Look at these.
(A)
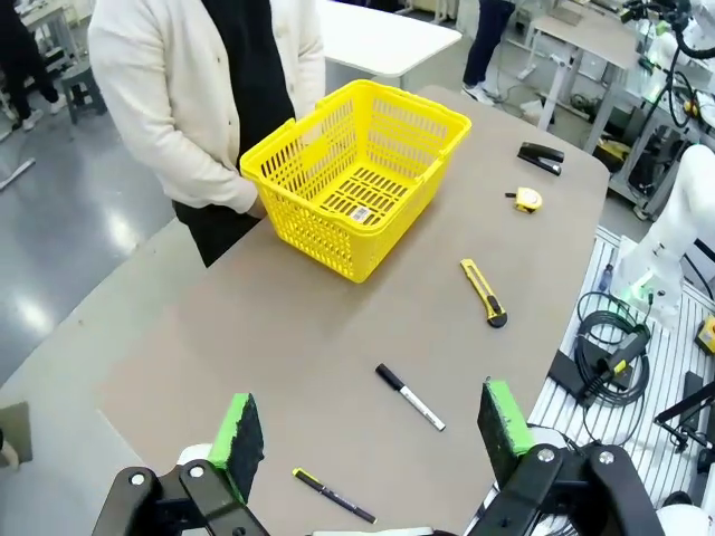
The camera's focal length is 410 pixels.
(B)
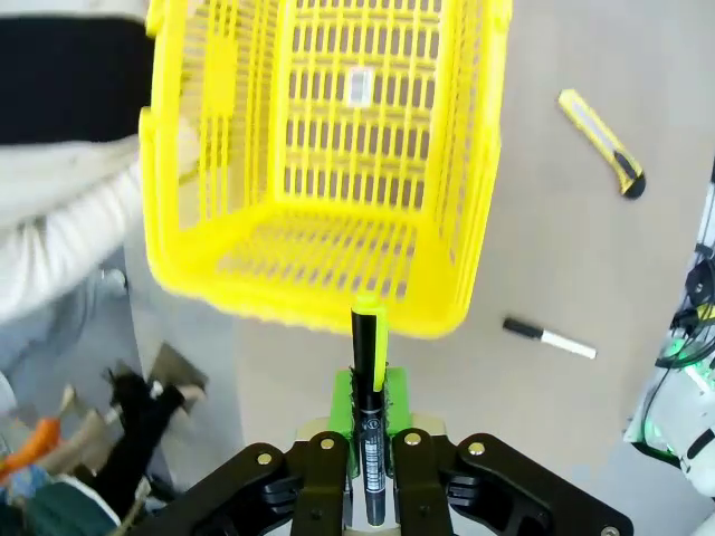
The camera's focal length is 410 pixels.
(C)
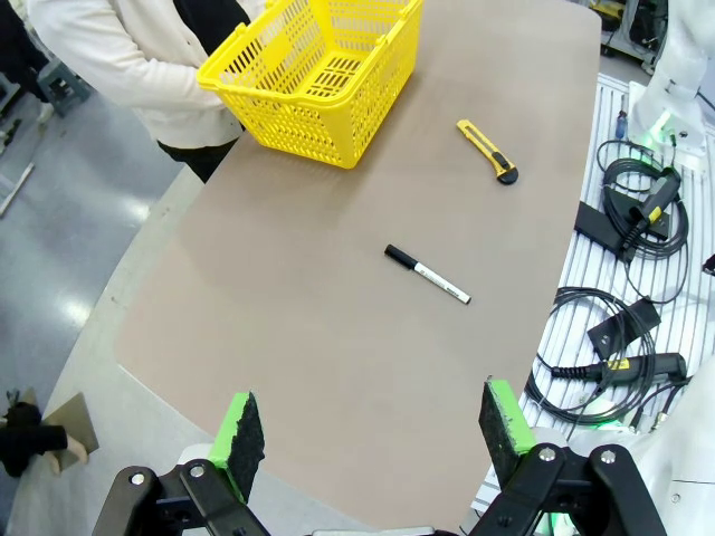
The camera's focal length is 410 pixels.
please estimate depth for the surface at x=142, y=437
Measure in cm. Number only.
139.3
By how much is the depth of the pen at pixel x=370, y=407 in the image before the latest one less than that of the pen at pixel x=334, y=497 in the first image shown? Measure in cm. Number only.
35.5
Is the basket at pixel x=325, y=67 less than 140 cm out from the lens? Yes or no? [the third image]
yes
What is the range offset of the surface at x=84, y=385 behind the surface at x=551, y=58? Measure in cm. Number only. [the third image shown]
83.8
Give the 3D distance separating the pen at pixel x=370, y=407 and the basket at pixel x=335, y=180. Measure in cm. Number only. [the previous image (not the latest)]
34.6
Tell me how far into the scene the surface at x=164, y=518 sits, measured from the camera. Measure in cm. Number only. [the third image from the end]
8.6
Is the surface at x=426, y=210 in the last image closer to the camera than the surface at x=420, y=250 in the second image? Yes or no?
no
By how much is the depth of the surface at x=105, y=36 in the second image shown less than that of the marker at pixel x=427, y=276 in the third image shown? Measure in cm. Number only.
24.1
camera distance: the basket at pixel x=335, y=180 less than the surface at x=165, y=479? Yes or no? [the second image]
yes
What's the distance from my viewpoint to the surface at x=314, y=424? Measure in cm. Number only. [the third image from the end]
55.7
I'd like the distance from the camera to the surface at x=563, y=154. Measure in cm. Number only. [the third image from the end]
87.2
